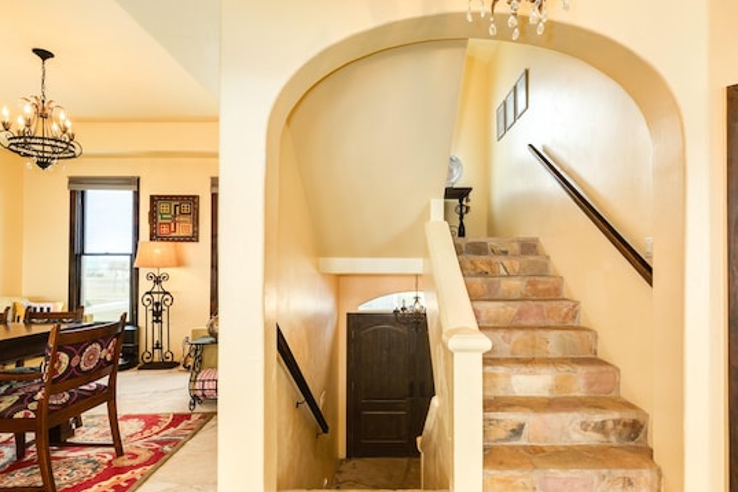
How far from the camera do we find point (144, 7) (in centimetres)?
201

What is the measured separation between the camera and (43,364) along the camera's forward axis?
214 centimetres

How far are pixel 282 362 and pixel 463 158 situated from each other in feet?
12.8

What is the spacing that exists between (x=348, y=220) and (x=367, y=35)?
1733mm

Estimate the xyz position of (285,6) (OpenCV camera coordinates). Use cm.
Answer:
(-34, -99, 177)

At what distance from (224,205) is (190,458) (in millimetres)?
1681

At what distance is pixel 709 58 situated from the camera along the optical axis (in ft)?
5.44

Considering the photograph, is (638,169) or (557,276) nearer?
(638,169)

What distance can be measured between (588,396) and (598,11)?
1.94 meters

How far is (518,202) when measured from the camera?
4.07m

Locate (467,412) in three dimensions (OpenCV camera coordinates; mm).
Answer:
(440, 738, 1766)

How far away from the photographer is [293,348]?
2.68 meters

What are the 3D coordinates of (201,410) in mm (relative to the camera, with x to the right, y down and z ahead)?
(-1425, 1409, 3552)

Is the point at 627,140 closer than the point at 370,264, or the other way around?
the point at 627,140

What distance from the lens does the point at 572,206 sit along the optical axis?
2.88 m

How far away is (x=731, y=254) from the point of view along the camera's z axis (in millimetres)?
1558

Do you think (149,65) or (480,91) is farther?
(480,91)

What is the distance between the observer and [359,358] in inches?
191

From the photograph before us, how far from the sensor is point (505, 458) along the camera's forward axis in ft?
6.14

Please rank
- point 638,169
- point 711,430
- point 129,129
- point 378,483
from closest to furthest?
point 711,430 < point 638,169 < point 378,483 < point 129,129

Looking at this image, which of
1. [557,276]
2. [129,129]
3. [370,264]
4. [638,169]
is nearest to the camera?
[638,169]

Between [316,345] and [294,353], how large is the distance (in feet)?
2.57

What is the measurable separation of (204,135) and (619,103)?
14.9 ft
